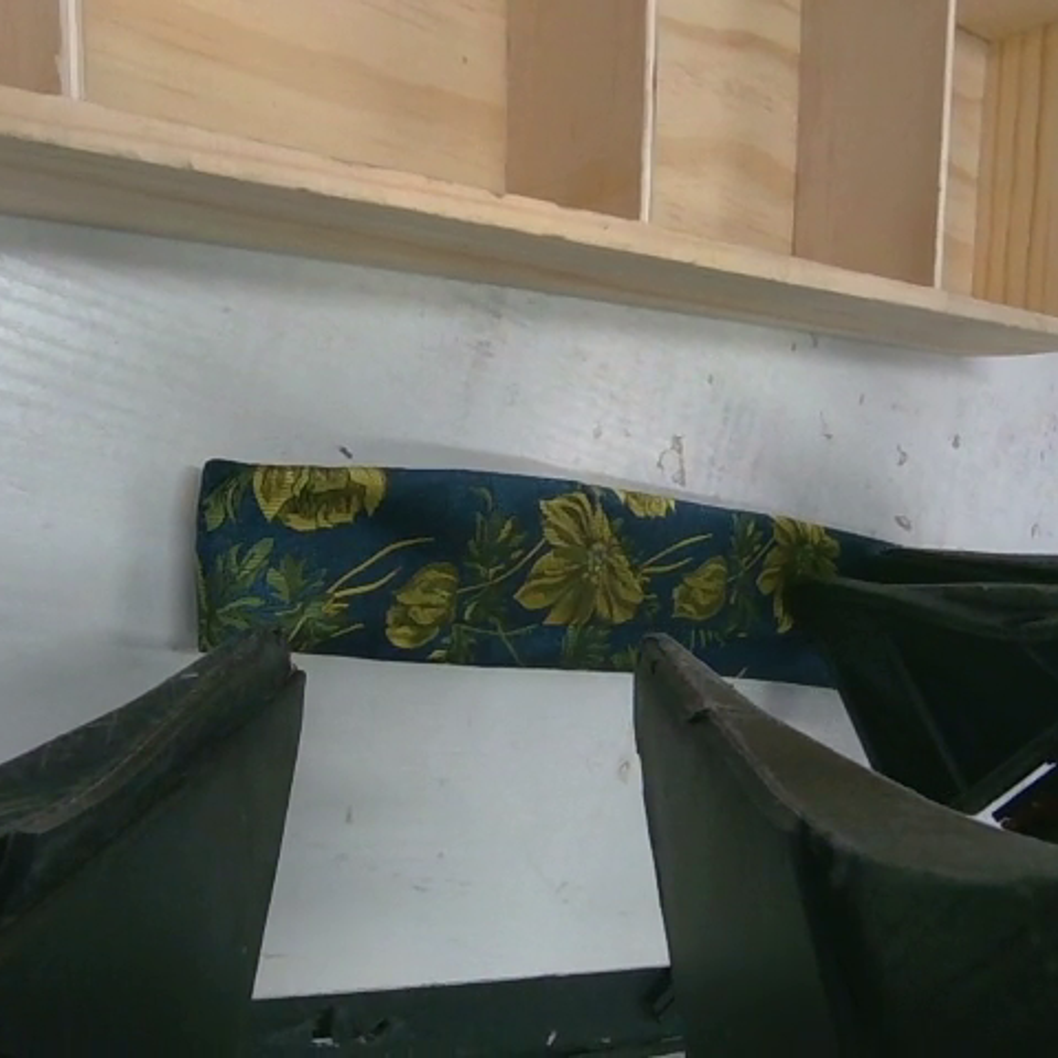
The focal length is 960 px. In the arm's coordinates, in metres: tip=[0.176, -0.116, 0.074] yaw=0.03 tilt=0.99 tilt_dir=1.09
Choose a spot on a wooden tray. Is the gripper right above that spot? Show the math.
Wooden tray: at (805, 164)
Spot straight below the gripper: (301, 606)
Gap right in the picture ≈ 0.163 m
Gap up in the picture ≈ 0.120 m
Picture right, in the arm's axes = (cos(yaw), sin(yaw)) = (cos(0.03), sin(0.03)) = (1.000, 0.030)
Picture up, in the arm's axes = (-sin(yaw), cos(yaw)) = (-0.030, 1.000)
Move = gap right × picture right + gap up × picture up = 0.163 × (1.000, 0.030) + 0.120 × (-0.030, 1.000) = (0.159, 0.125) m
Goal = tip + move = (0.176, -0.116) + (0.159, 0.125) = (0.335, 0.009) m
Length of the move = √(0.159² + 0.125²) = 0.202 m
Lined up (within 0.02 m)? 0.202 ≥ 0.02, so no
